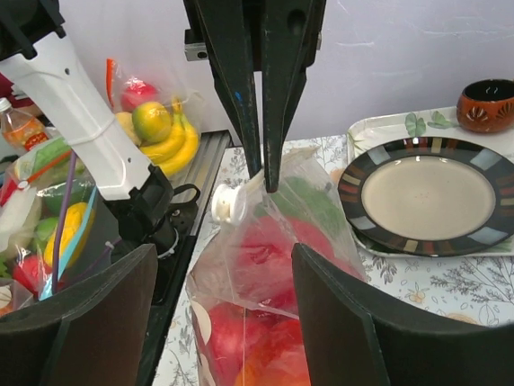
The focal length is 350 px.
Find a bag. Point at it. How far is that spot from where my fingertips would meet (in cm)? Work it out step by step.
Where the fingertips would meet: at (223, 251), depth: about 14.9 cm
Bag: at (159, 115), depth: about 64.1 cm
Forward = object depth - fingertip depth = 64.1 - 14.9 = 49.2 cm
Right of the fingertips: about -12.1 cm
Down from the fingertips: about -18.2 cm
Distance = sqrt(forward^2 + right^2 + down^2) = sqrt(49.2^2 + (-12.1)^2 + (-18.2)^2) = 53.8 cm
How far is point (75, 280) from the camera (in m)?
0.531
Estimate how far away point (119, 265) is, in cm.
11.3
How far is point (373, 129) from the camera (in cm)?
62.7
